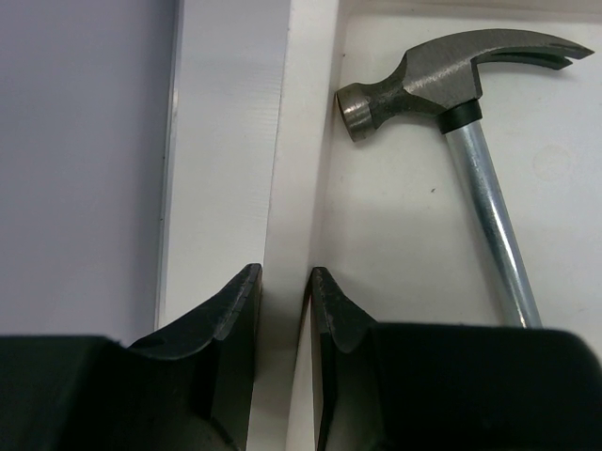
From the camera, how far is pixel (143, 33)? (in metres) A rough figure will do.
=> 0.37 m
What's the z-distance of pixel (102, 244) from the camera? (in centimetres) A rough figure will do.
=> 37 cm
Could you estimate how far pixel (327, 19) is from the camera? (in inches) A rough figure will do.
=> 4 in
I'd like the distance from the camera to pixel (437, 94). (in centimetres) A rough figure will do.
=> 12 cm
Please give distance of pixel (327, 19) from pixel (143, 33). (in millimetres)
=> 352 mm
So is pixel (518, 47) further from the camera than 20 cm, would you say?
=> no
